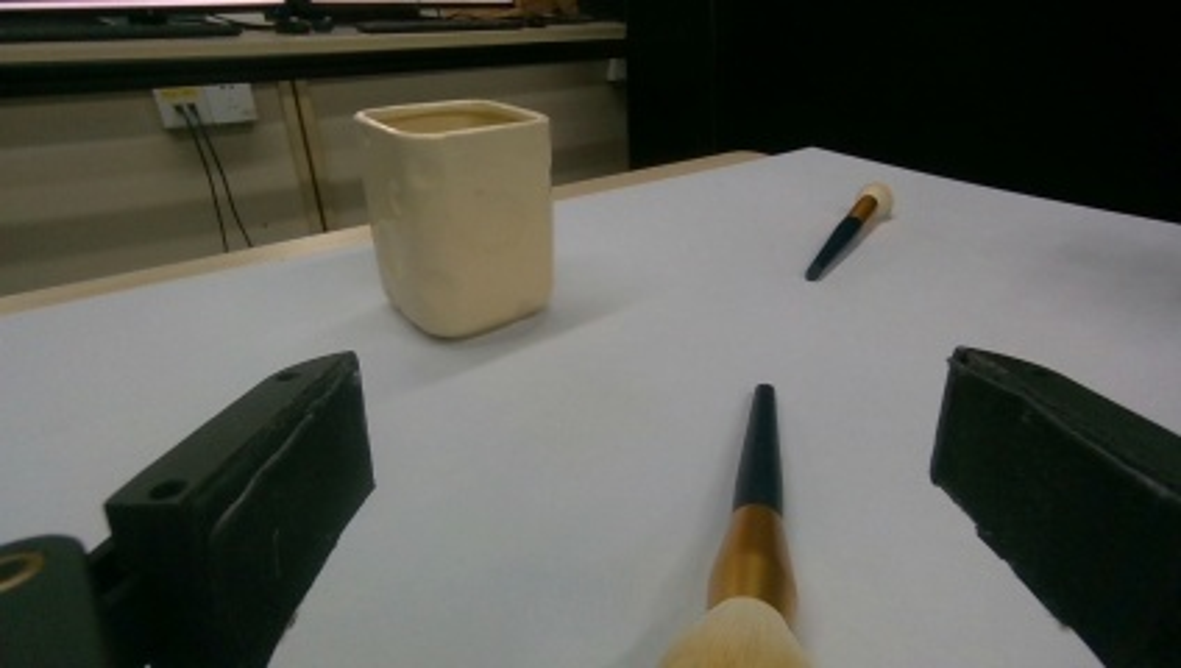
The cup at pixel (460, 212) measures 9 cm across.
